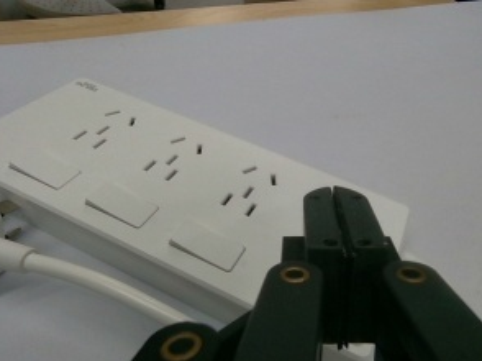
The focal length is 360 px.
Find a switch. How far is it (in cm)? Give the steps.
Pixel: (194, 240)
Endpoints: (175, 230), (239, 260)
Span in the image = sqrt((239 - 175)^2 + (260 - 230)^2) = 71 px
Real span: about 3.0 cm
Depth = focal length * real span / span in the image = 360 * 3.0 / 71 = 15.2 cm
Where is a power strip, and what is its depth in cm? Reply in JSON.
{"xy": [168, 197], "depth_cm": 16.3}
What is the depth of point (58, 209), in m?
0.15
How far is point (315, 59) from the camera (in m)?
0.33
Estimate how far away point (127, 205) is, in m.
0.16
